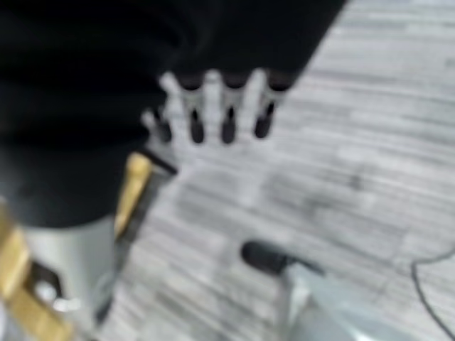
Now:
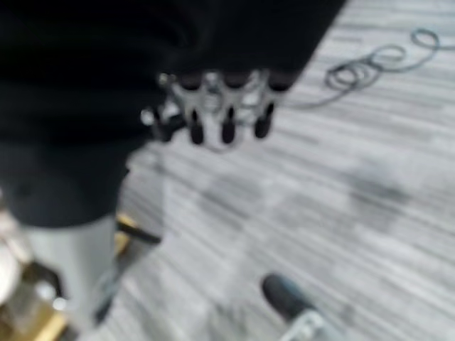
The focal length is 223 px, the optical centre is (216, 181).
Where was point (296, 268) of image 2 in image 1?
[305, 160]
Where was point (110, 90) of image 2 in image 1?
on the gripper
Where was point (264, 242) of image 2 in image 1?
[274, 148]
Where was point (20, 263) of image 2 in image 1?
hidden
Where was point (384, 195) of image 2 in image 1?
[373, 82]
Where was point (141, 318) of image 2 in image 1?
[177, 236]
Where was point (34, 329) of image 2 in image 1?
hidden
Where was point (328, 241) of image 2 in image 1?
[330, 131]
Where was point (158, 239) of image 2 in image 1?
[175, 170]
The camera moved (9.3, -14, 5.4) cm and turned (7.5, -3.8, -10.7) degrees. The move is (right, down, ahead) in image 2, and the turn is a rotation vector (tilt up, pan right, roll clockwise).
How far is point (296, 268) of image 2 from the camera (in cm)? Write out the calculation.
In image 1: (305, 160)
Lens distortion: small
Corrected for the turn = (305, 160) rotated by (-7.5, 3.8, 10.7) degrees = (322, 208)
Shift in y = 208 - 268 = -60 px
Pixels from centre = 208 - 181 = 27 px
Depth = (focal length · move down - pixels from centre · move ahead) / shift = (223 · (-14) - 27 · 5.4) / (-60) = (-3122 - 145.8) / (-60) = -3267.8 / (-60) = 54.5 cm
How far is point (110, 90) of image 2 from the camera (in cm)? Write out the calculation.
In image 1: it moves with the camera, so can't triangulate
Estimated depth ≈ 6.6 cm
